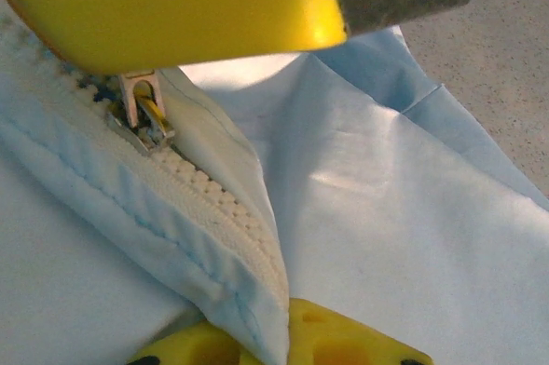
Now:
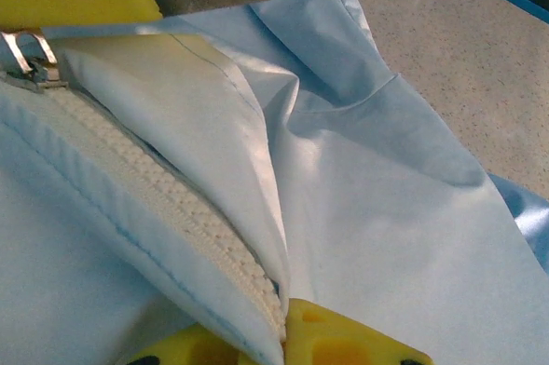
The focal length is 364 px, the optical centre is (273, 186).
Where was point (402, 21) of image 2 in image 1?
[439, 28]
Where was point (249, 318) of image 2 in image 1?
moved
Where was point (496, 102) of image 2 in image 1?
out of view
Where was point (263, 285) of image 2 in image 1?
moved
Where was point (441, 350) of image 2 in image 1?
out of view
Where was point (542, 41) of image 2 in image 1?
out of view
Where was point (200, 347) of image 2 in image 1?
on the gripper
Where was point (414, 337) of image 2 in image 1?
out of view
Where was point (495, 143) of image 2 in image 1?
out of view
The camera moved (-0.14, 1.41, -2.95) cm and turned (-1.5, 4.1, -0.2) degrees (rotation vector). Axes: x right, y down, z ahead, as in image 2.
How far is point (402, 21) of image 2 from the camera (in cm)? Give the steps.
In image 1: (439, 28)
Lens distortion: small
With the camera's turn undone = (439, 28) rotated by (1.5, -4.1, 0.2) degrees = (411, 22)
Parallax in x = 411 - 402 = 9 px, too small to triangulate
Estimated depth: about 38.6 cm
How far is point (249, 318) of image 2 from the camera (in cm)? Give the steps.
In image 1: it moved, so can't triangulate
Estimated depth: about 6.5 cm
